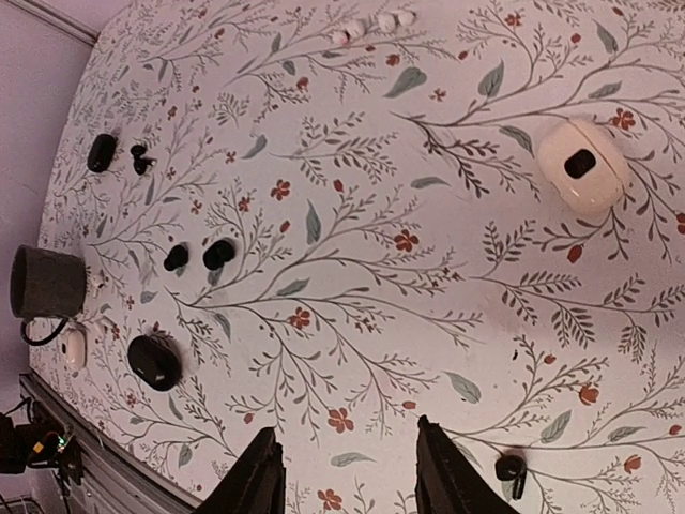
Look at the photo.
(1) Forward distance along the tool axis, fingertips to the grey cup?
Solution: Around 9.0in.
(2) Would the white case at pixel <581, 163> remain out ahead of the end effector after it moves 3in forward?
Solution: Yes.
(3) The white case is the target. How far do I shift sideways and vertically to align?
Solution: 4.9in to the right, 2.5in up.
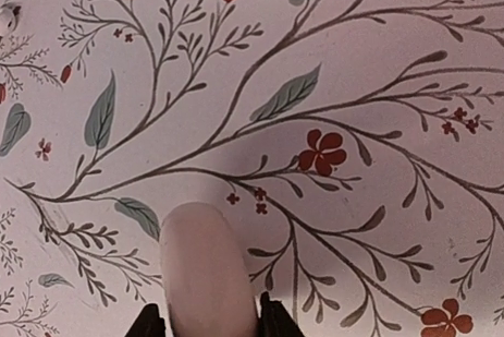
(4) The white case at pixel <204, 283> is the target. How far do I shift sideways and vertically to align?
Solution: 0.1in to the left, 0.5in up.
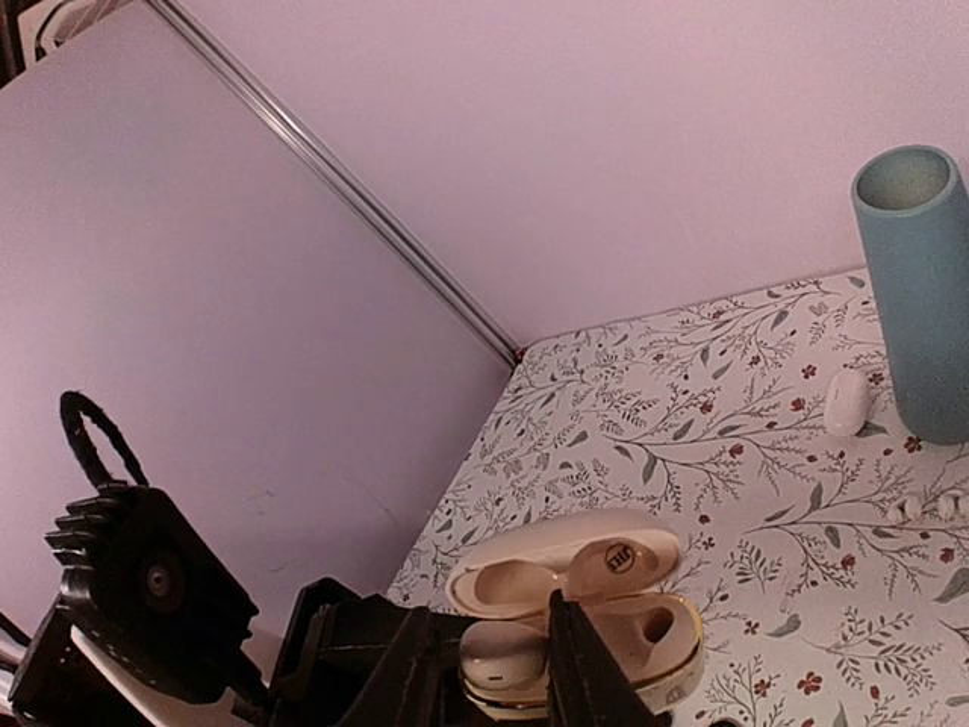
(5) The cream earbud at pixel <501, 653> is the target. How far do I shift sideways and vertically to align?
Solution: 0.1in to the right, 0.3in down.
